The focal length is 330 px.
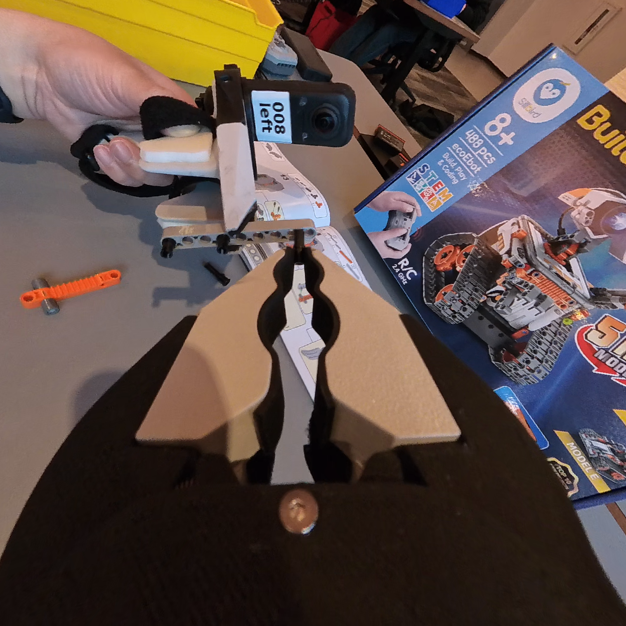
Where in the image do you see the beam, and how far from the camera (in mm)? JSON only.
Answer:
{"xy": [238, 231], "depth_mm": 146}

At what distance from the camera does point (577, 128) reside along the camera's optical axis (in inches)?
10.24

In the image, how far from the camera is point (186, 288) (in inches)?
10.02

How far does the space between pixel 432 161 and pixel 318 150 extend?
7.18 inches

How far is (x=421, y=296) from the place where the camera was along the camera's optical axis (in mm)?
331

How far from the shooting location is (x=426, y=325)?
1.086ft

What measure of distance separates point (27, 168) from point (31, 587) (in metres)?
0.298

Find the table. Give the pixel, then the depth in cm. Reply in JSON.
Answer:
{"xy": [15, 355], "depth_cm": 18.6}

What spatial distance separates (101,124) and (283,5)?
3582 millimetres

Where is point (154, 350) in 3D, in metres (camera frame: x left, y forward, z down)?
(0.040, 0.085, 0.009)

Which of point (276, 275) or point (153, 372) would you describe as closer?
point (153, 372)

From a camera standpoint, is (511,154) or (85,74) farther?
(511,154)

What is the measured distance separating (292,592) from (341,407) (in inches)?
1.25

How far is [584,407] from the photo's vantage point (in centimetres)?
27.0

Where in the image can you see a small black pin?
[298, 242]

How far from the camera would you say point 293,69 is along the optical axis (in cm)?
48.9

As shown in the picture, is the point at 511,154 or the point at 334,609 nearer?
the point at 334,609

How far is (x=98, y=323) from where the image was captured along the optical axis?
0.214 metres

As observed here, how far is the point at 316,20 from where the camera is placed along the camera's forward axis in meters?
2.339

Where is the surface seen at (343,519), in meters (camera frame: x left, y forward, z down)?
(-0.004, 0.053, 0.030)
